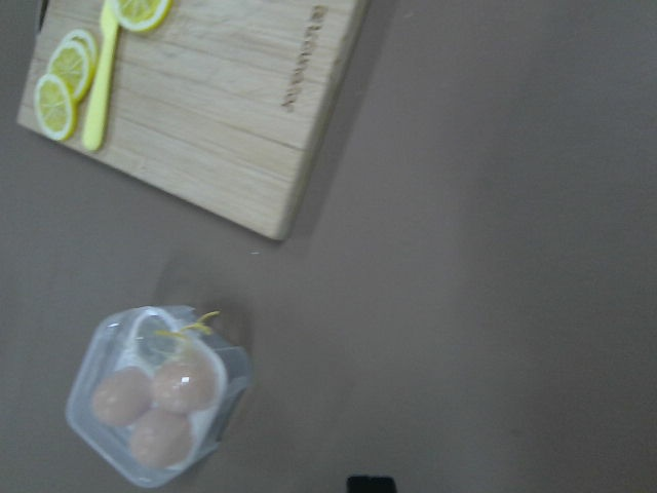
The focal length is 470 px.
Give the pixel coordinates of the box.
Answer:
(x=159, y=395)
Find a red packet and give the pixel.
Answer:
The camera can't see the red packet from here.
